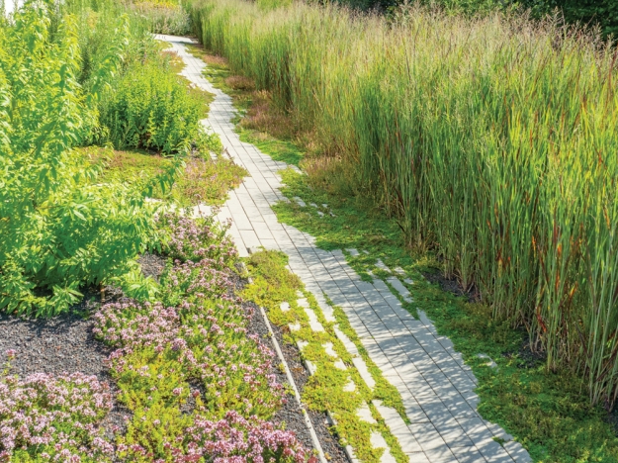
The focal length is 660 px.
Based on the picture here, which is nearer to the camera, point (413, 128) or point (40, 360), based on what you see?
point (40, 360)

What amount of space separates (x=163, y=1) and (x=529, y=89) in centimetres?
2360

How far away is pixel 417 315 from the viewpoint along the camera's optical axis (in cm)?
515

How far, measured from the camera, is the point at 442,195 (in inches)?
228

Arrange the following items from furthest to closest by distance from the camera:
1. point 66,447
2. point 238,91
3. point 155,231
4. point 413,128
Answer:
point 238,91, point 413,128, point 155,231, point 66,447

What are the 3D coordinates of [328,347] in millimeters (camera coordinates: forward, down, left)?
(4664, 814, -140)

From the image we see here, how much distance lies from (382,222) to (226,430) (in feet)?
12.8

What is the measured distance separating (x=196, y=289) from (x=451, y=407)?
6.90 feet

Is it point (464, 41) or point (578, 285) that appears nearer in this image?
point (578, 285)

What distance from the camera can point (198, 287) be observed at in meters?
5.07

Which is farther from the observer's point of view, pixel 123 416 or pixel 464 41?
pixel 464 41

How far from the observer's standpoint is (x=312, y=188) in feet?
26.8

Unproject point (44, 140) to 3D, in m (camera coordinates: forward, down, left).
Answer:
(4.45, -0.60, 1.74)

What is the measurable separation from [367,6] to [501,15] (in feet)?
48.0

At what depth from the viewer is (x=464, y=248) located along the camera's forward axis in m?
5.46

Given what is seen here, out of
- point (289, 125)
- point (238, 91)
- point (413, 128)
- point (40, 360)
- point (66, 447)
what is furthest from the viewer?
point (238, 91)

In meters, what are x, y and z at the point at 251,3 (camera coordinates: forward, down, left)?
(19.87, -6.82, 1.71)

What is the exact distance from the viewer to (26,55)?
493cm

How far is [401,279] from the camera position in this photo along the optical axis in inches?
228

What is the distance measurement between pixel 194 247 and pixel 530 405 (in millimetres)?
3046

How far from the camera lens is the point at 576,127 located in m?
4.56

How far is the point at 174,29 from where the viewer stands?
25.0 m

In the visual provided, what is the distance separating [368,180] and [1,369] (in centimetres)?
461
